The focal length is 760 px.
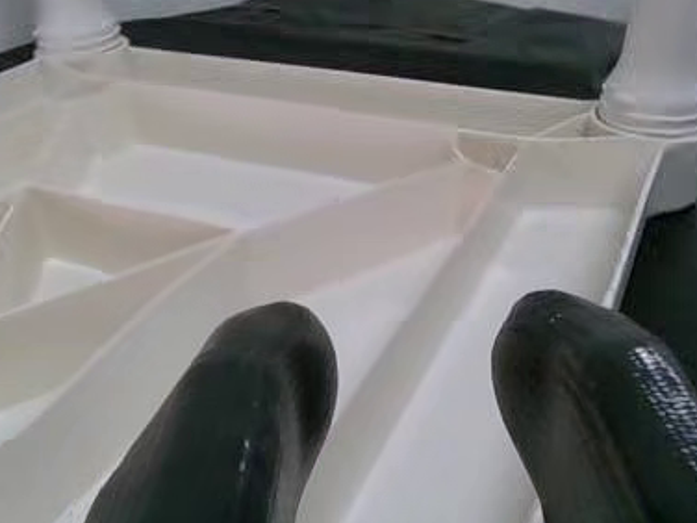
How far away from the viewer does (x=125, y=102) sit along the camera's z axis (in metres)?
0.411

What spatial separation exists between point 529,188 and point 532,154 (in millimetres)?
14

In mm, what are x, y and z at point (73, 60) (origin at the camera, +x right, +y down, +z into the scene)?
(-166, -121, 452)

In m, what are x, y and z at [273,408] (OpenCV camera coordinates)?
(-0.007, 0.014, 0.070)

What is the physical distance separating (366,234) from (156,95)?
0.572 ft

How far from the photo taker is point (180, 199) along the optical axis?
0.349 meters

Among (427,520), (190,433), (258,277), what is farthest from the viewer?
(258,277)

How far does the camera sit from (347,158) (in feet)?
1.173

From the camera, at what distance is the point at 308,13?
0.645m

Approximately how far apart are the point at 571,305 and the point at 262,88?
0.318 m

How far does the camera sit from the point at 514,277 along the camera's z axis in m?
0.281

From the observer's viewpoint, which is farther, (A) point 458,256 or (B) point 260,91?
(B) point 260,91

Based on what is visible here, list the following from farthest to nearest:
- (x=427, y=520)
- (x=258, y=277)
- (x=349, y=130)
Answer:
(x=349, y=130) → (x=258, y=277) → (x=427, y=520)

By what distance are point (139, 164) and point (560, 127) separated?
0.693 ft

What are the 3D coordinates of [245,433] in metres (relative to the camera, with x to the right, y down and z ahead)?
(-0.009, 0.015, 0.065)

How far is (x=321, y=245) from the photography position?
0.906 feet

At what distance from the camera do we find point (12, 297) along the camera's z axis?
276mm

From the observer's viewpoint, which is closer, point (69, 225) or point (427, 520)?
point (427, 520)

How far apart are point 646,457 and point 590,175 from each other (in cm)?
27.4

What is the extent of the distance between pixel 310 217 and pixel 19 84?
0.752ft

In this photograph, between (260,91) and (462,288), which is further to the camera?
(260,91)

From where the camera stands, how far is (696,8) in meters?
0.314

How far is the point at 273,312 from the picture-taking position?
0.306 ft
